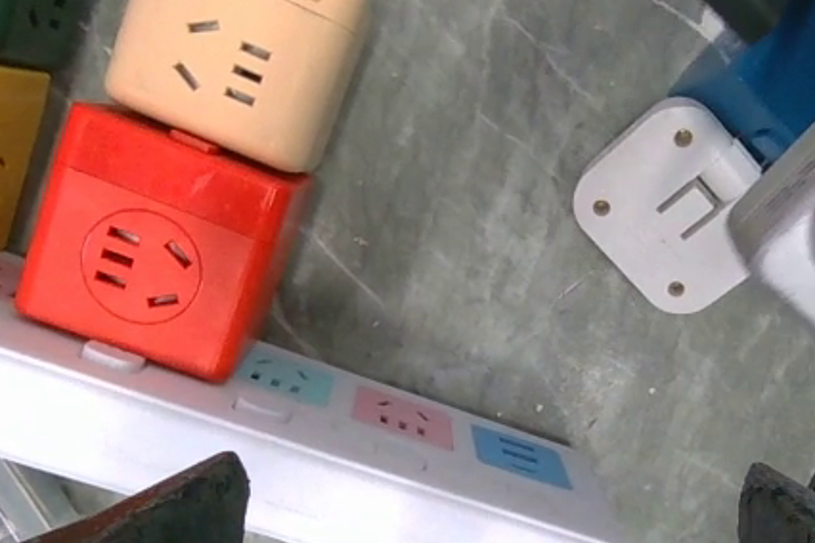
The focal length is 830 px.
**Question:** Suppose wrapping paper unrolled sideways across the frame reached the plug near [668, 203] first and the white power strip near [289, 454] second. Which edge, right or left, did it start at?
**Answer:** right

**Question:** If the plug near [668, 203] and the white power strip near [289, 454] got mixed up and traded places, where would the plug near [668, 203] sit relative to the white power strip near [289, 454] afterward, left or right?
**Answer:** left

